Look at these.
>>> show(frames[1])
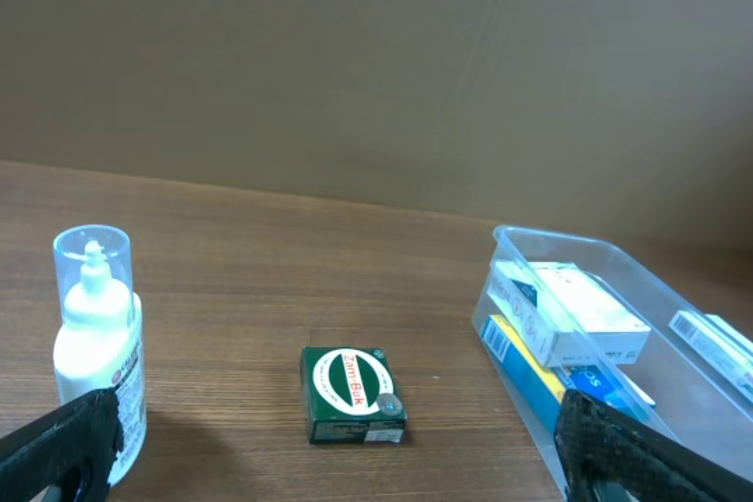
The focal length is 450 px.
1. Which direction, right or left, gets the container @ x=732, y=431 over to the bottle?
left
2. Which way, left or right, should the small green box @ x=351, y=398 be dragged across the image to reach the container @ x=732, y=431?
right
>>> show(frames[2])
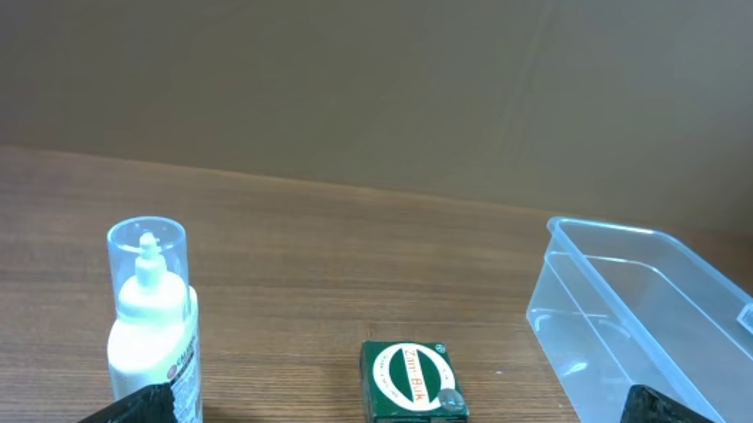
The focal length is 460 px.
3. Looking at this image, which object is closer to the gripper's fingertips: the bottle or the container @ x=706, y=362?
the bottle
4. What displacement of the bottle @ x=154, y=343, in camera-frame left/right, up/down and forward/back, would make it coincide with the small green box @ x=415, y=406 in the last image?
11.3 centimeters to the right, 5.8 centimeters down, 9.1 centimeters forward
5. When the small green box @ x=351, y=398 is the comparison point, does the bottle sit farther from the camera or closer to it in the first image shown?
closer
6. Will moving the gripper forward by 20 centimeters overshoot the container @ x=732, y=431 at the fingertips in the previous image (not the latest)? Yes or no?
yes
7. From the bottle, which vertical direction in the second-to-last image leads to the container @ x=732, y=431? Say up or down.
down
